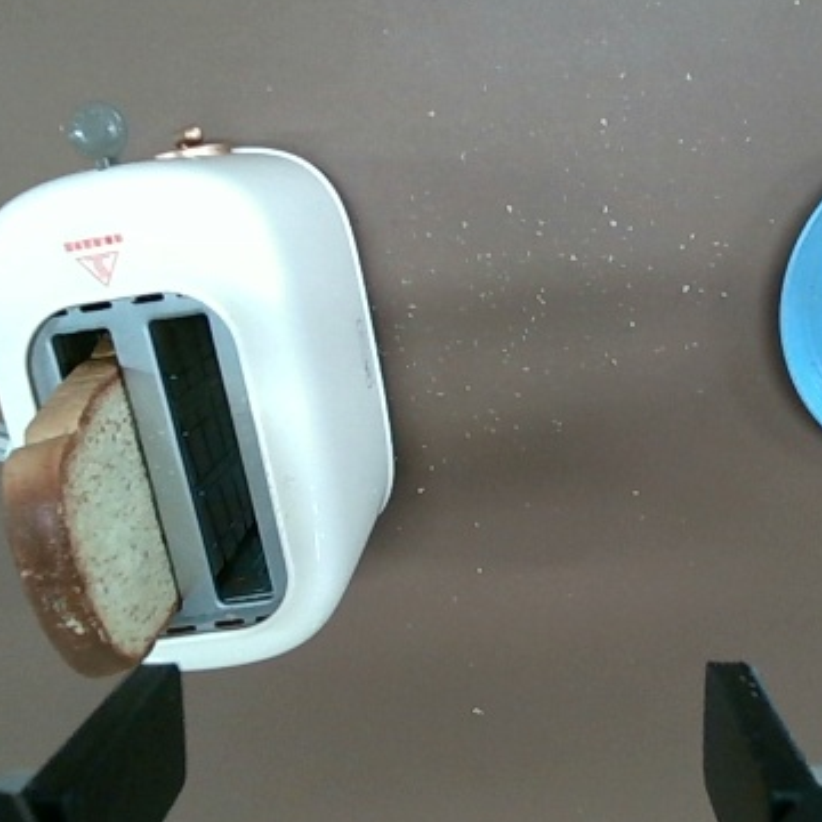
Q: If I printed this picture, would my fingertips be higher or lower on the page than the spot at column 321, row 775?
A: Higher.
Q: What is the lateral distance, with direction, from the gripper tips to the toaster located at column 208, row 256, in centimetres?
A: 10.4 cm to the left.
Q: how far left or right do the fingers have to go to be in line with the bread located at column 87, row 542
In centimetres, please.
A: 13.6 cm to the left.
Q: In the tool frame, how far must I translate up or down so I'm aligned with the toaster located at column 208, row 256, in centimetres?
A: 8.1 cm up.
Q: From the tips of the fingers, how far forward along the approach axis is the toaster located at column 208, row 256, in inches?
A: 7.3 in.
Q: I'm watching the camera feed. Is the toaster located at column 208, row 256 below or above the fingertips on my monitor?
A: Above.
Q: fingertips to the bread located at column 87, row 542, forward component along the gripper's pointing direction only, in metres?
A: 0.145 m.
